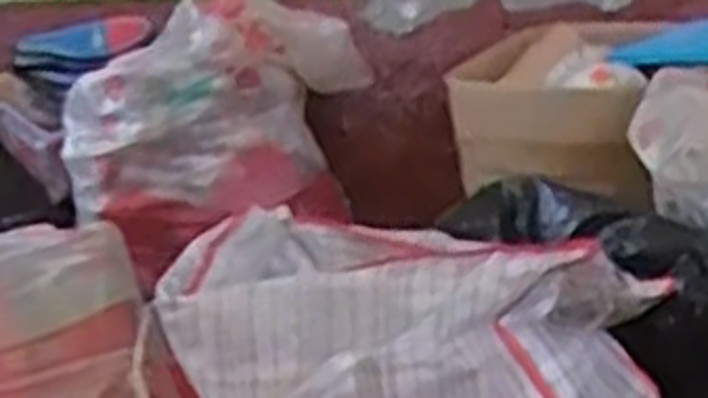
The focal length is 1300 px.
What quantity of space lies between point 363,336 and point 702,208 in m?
0.645

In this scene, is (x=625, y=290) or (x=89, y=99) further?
(x=89, y=99)

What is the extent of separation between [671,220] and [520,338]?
557 millimetres

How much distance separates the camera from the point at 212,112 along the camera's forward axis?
2.182 meters

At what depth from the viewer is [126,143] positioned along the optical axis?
2.243 meters

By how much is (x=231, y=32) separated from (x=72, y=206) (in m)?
0.557

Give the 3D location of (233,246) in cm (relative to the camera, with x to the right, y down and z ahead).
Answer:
(-11.7, 4.6, 128.3)

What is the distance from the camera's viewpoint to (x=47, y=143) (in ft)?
8.387

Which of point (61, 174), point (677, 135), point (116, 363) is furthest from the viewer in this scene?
point (61, 174)

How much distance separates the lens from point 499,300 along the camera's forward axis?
43.06 inches

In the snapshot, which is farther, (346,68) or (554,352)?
(346,68)

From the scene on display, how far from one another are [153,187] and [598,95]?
82.3 cm

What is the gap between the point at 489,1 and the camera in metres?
2.237

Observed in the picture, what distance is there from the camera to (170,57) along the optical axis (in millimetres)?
2104

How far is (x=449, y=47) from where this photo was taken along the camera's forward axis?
2.338 meters

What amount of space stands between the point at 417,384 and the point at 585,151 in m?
0.942

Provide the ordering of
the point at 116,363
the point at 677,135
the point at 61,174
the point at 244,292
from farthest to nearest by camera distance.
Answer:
the point at 61,174
the point at 116,363
the point at 677,135
the point at 244,292

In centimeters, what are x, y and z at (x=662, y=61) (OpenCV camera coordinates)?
(42.5, -18.9, 177.2)

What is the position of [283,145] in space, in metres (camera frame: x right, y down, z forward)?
(-0.113, -0.086, 2.136)

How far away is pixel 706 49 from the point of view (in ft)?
5.830

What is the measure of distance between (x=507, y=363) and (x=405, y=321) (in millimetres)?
96

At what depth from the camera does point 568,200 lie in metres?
1.669

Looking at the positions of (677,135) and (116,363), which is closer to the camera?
(677,135)
